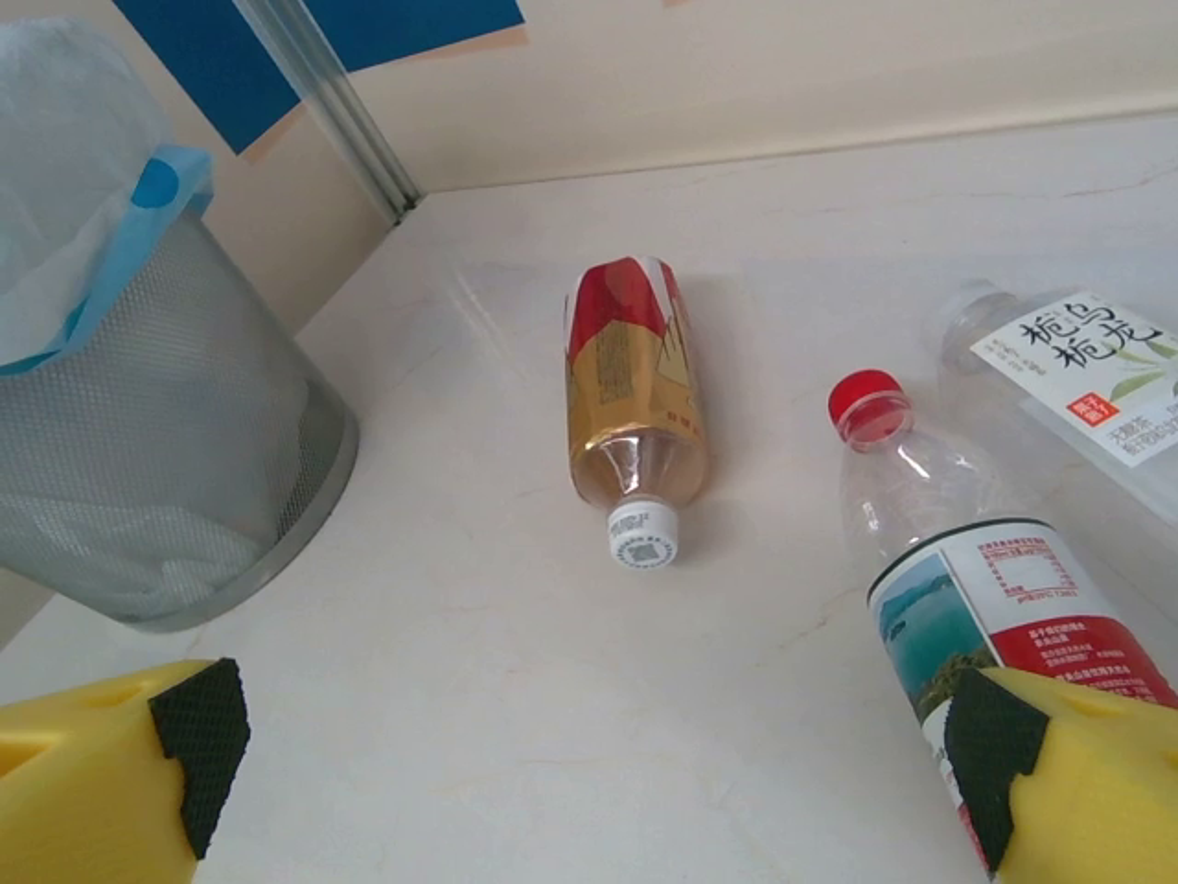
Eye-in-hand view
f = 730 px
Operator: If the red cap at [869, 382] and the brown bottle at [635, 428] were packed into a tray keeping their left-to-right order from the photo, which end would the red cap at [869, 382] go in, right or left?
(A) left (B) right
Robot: (B) right
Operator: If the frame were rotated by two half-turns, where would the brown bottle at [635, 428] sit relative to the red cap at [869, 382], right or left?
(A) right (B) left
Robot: (B) left
